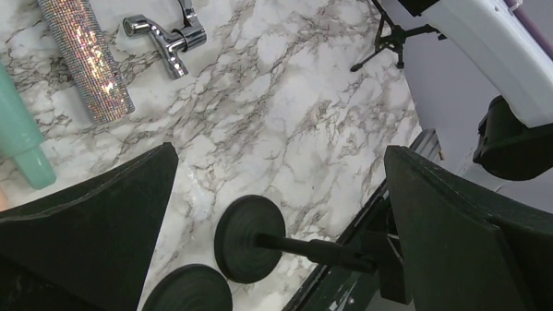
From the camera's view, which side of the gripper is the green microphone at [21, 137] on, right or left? left
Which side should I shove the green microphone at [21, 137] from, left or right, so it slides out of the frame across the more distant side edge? left
